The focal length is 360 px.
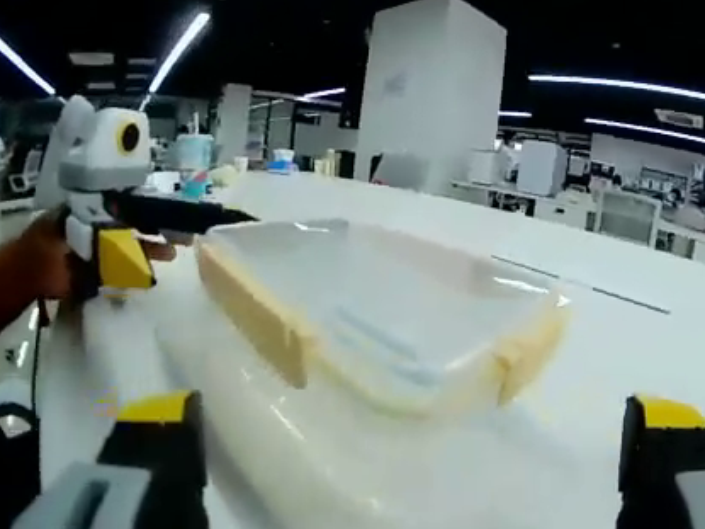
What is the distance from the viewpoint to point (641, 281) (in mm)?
456

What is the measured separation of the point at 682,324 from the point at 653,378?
0.600ft

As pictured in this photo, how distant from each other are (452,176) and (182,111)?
5.453 metres

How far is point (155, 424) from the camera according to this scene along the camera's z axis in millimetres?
81

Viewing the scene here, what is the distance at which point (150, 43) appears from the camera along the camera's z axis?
14.152 feet

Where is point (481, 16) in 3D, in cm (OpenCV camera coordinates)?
(127.6, -264.2, 294.5)

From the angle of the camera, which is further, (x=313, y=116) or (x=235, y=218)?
(x=313, y=116)

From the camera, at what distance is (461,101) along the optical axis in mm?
3026

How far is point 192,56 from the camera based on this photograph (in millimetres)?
4994

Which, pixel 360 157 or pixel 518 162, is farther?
pixel 360 157

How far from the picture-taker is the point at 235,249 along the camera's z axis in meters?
0.194

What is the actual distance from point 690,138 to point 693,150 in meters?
0.225

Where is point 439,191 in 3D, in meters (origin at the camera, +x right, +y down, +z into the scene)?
(0.772, -0.658, 3.101)

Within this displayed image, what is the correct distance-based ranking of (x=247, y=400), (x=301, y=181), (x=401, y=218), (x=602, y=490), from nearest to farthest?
(x=602, y=490) → (x=247, y=400) → (x=401, y=218) → (x=301, y=181)

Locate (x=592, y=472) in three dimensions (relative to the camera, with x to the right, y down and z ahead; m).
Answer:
(0.119, 0.112, 0.132)

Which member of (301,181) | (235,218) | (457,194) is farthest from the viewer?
(457,194)

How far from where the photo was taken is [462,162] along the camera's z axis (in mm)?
3208

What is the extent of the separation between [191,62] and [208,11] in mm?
1944

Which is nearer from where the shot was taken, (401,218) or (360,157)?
(401,218)

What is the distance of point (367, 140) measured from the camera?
360.0 centimetres

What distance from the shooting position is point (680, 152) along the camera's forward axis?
13.091 ft

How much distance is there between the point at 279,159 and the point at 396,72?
7.101 feet

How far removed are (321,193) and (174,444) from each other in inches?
43.03
